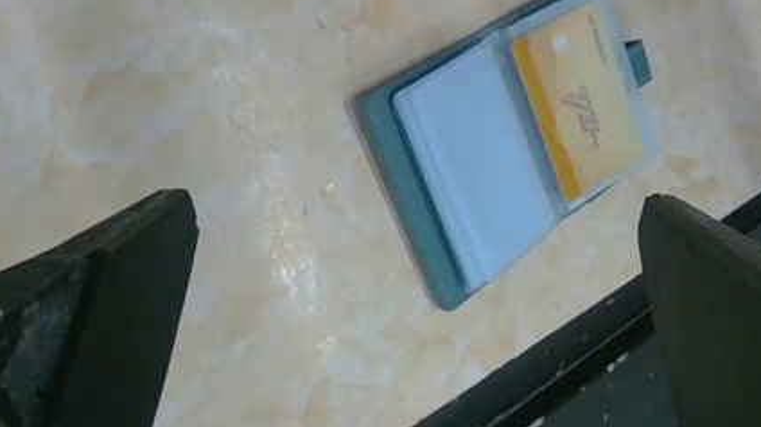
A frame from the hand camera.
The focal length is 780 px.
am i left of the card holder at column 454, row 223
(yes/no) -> yes
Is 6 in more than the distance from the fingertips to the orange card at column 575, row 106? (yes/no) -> no
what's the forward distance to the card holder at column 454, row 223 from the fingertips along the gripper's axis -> 3.9 in
